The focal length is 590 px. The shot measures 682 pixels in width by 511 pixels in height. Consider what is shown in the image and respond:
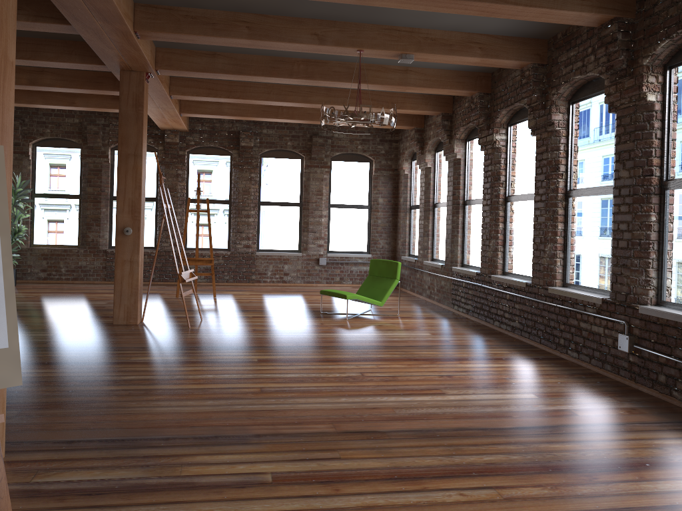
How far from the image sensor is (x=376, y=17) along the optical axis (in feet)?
19.5

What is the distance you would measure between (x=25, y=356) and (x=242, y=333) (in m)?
2.27

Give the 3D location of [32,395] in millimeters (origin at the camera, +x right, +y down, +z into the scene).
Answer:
(-2209, 1199, 4223)

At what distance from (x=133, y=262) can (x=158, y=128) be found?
5357 mm

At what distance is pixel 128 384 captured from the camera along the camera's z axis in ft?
15.0

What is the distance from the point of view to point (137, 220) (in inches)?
282

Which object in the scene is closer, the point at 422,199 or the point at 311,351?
the point at 311,351

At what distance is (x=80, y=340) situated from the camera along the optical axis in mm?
6145

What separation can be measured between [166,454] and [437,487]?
1469 millimetres

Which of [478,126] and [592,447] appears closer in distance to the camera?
[592,447]

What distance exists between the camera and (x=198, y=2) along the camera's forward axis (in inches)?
224

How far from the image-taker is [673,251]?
479 centimetres

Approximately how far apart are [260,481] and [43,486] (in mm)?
1021

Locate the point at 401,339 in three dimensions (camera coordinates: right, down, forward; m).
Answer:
(0.69, 1.27, 6.74)

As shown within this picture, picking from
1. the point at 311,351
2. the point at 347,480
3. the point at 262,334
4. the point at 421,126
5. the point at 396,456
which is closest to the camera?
the point at 347,480

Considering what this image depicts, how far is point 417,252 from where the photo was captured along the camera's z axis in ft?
38.2

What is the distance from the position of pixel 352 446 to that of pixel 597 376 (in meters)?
2.91

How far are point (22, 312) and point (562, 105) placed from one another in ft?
23.7

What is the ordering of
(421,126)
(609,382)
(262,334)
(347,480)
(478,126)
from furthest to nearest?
(421,126) → (478,126) → (262,334) → (609,382) → (347,480)

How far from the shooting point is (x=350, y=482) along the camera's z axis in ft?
9.68

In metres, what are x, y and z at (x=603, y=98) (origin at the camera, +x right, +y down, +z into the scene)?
(2.59, -1.28, 5.83)

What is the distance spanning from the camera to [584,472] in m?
3.15
